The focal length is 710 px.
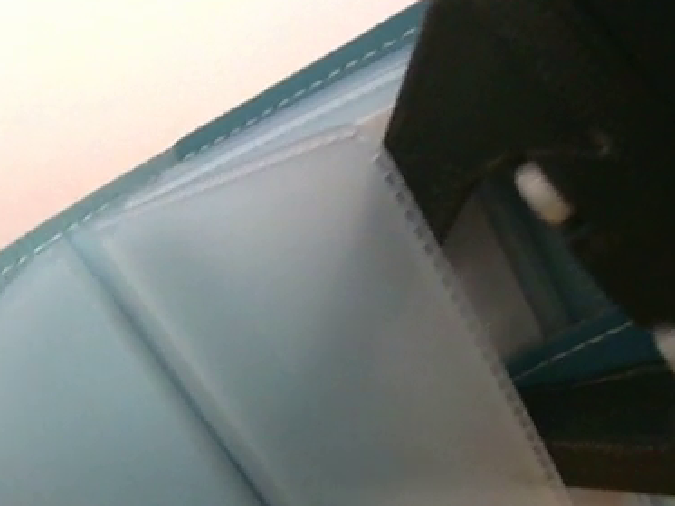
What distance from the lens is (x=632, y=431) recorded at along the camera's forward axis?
77mm

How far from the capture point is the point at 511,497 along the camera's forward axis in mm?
87

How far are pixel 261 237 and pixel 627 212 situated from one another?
42 mm

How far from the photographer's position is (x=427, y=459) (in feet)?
0.299

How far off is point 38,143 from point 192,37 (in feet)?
0.506

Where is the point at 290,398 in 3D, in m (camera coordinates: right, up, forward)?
(-0.006, -0.020, 0.098)

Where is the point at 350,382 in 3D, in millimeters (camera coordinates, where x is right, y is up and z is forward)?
(2, -17, 90)

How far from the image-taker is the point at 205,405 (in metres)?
0.107

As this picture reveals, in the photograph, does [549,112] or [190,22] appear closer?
[549,112]

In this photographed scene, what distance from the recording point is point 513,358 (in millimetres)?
100

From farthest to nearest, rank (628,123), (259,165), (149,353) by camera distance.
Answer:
(149,353), (259,165), (628,123)

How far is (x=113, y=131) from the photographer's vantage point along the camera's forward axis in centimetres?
59.4

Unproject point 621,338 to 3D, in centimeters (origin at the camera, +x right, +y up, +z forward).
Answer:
(3.7, -1.1, 9.0)

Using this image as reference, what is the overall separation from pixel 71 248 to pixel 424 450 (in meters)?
0.054

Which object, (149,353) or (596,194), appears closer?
(596,194)

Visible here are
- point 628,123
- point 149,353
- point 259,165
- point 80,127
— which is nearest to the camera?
point 628,123

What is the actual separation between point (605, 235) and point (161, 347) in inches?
2.61

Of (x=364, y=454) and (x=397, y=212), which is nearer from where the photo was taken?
(x=397, y=212)

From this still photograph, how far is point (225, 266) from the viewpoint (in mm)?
91

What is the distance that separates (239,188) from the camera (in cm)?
8.3

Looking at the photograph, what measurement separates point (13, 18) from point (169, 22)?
4.67 inches

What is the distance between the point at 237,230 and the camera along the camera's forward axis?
86mm

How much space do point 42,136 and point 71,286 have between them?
20.04 inches
